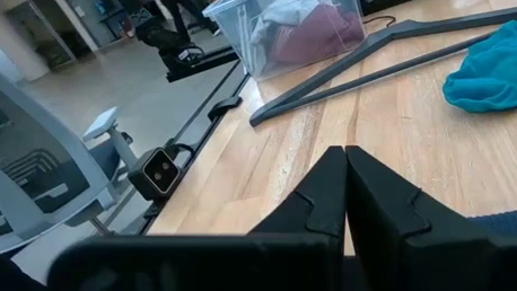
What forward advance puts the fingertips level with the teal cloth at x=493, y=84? 22.9 centimeters
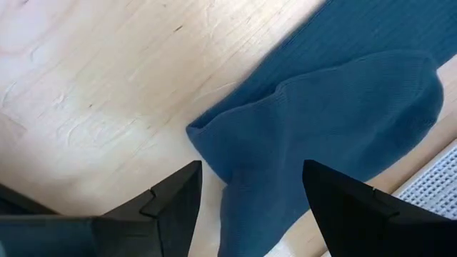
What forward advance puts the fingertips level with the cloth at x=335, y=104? 4.0 centimeters
